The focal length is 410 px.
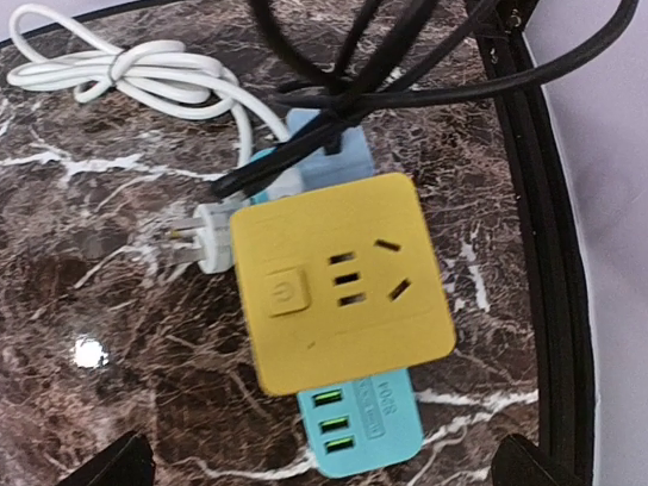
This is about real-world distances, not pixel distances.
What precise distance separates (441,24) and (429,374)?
23.8 centimetres

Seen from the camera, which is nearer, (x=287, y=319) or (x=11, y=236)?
(x=287, y=319)

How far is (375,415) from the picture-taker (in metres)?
0.164

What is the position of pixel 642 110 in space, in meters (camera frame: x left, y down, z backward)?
(-0.193, -0.082, -0.187)

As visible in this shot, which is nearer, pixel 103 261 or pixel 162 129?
pixel 103 261

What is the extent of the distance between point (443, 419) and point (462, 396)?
1.6cm

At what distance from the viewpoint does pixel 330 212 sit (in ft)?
0.408

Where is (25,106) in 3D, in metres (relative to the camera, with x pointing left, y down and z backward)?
(0.234, -0.109, -0.250)

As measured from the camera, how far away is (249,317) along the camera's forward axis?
0.118m

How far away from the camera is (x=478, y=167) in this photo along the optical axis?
0.751ft

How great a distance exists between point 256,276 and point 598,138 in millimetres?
252

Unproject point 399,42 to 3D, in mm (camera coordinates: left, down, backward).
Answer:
(-19, -50, -92)

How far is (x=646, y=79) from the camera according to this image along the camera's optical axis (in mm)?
179

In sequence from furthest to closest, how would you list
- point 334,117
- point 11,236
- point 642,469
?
point 11,236 → point 642,469 → point 334,117

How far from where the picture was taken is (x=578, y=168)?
25.7cm

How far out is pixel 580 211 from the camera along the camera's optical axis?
0.834 feet

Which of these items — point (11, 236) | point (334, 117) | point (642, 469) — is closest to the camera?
point (334, 117)

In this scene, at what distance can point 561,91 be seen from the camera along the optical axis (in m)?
0.269

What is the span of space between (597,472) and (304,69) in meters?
0.295

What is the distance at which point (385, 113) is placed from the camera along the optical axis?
23.9 cm

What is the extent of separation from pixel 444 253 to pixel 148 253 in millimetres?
165

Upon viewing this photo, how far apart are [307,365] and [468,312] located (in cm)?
12.3
